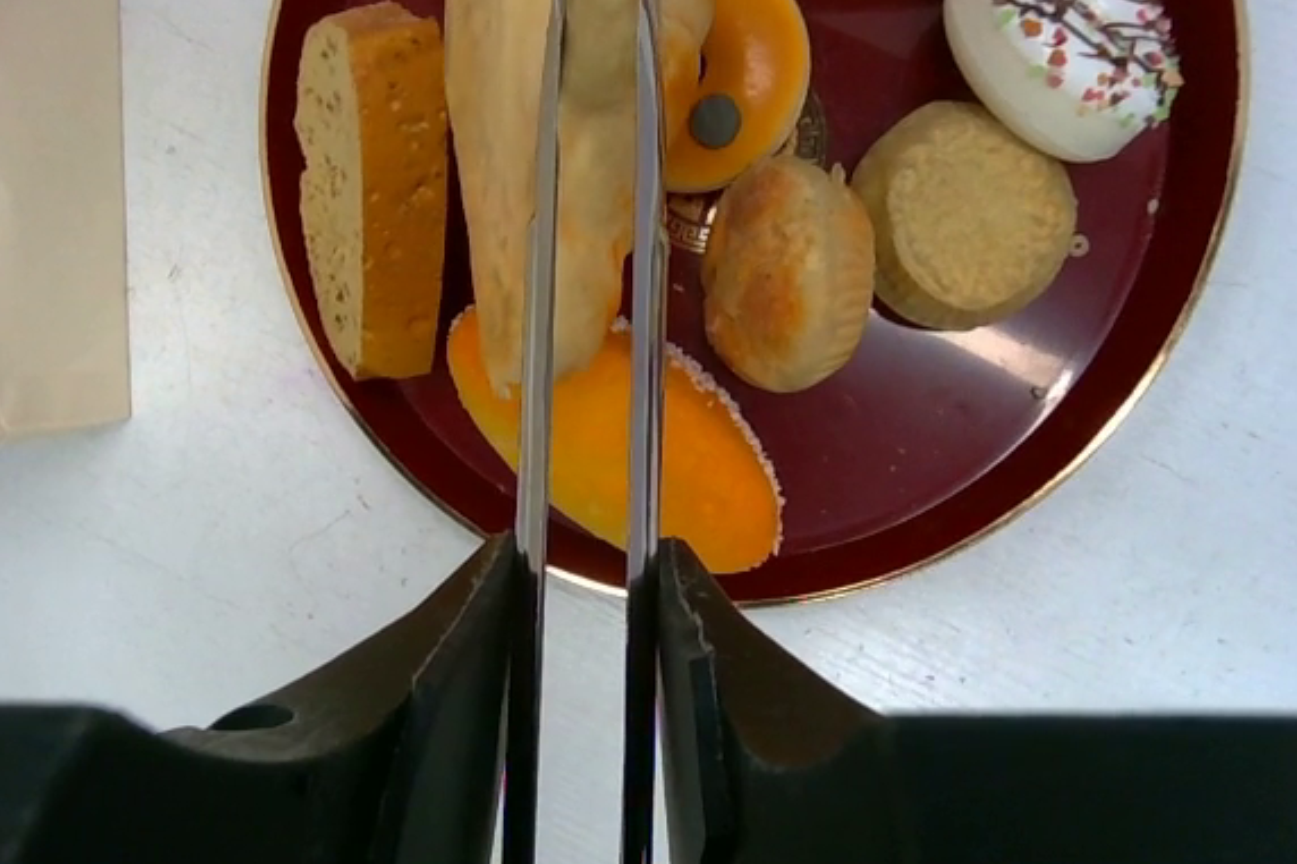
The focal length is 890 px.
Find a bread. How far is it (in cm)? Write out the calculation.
Pixel: (370, 121)
Opposite edges: (371, 7), (371, 377)
Span in pixels = 377 - 7 = 370 px
Real span ≈ 10.3 cm
Distance from the camera = focal length × real span / span in pixels = 890 × 10.3 / 370 = 24.8 cm
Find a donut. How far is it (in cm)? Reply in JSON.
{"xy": [1057, 26], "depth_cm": 22.0}
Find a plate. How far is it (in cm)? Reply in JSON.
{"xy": [939, 434], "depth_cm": 29.6}
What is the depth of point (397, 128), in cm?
23.6
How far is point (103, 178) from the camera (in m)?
0.32
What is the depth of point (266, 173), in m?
0.29
